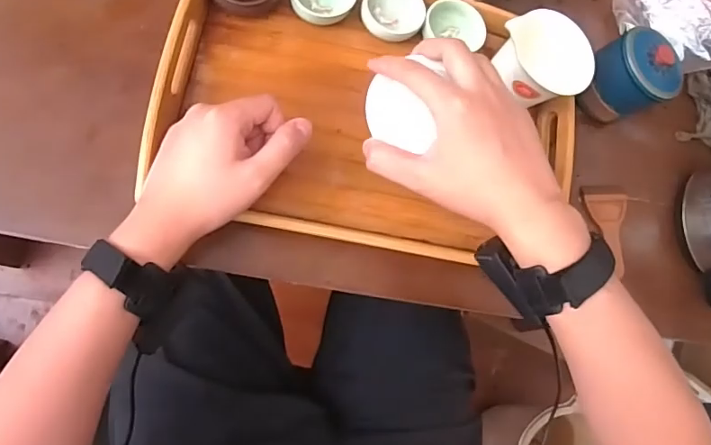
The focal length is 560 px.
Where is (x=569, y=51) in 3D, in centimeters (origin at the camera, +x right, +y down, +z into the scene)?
(18.2, -15.2, 44.1)

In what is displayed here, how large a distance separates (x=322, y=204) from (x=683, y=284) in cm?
42.1

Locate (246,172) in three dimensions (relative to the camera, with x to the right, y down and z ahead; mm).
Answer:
(-71, -33, 360)

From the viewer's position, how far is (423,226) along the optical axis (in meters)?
0.48

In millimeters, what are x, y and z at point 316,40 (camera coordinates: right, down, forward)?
(-35, -163, 476)

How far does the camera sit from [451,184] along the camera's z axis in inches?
13.61

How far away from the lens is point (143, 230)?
1.126 ft

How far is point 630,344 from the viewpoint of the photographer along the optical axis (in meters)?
0.31

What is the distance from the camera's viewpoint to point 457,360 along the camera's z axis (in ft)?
2.00

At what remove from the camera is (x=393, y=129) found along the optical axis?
0.38 metres

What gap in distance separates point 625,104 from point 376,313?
33.5 centimetres

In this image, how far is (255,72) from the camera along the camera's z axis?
462 mm

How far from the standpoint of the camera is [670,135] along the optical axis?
0.57 meters

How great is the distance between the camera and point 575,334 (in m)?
0.34
